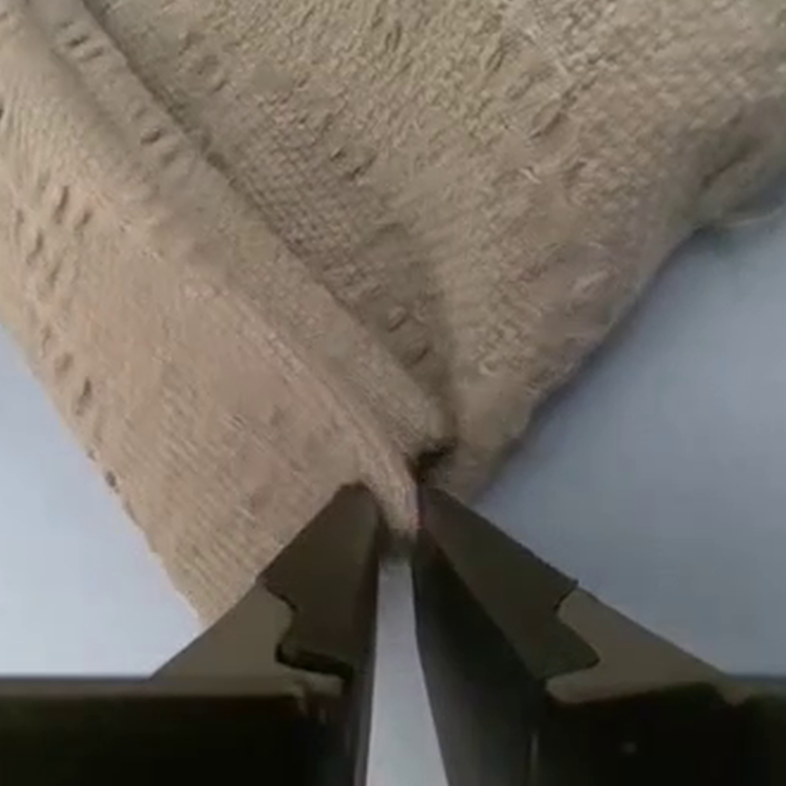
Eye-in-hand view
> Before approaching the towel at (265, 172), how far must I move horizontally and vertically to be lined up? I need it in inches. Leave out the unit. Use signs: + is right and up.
-0.7, 1.7
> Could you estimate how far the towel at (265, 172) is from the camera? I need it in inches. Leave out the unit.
5.4
